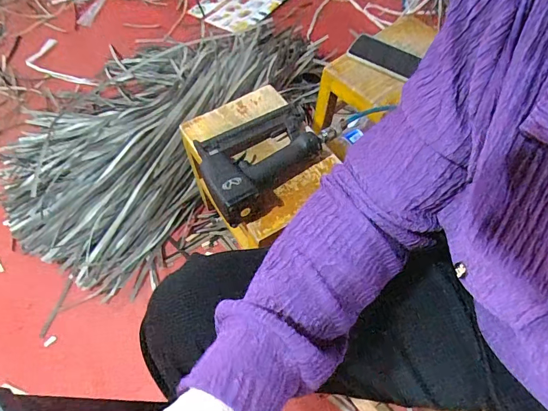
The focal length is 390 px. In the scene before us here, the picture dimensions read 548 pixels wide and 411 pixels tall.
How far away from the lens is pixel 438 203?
28.4 cm

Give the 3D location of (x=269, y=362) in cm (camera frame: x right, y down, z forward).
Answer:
(-0.2, 9.6, 23.4)

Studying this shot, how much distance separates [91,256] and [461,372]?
729 millimetres

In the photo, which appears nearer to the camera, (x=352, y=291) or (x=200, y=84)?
(x=352, y=291)

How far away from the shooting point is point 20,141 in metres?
0.95

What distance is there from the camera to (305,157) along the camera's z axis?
0.63 metres

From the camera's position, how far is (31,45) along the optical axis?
1219 mm

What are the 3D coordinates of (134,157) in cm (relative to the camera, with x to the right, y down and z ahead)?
(-32.1, -11.1, 88.8)

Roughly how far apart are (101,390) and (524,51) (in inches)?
32.69

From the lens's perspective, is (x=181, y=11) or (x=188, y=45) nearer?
(x=188, y=45)

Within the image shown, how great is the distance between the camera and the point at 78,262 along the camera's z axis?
0.83 m

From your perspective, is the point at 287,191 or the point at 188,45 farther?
the point at 188,45

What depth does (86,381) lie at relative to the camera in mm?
740

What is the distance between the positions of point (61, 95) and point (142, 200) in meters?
0.50

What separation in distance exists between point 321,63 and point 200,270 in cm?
91.0

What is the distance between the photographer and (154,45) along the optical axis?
1.21m

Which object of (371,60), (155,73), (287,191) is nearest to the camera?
(287,191)

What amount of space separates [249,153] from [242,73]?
432 mm

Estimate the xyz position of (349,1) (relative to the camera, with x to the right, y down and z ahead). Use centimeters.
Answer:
(27.6, -74.4, 140.5)

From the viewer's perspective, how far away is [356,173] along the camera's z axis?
0.31m

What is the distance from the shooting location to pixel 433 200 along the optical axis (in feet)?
0.92

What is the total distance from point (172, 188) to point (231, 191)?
1.244 ft

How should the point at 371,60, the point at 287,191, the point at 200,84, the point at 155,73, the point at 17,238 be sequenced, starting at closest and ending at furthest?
the point at 287,191 < the point at 371,60 < the point at 17,238 < the point at 200,84 < the point at 155,73
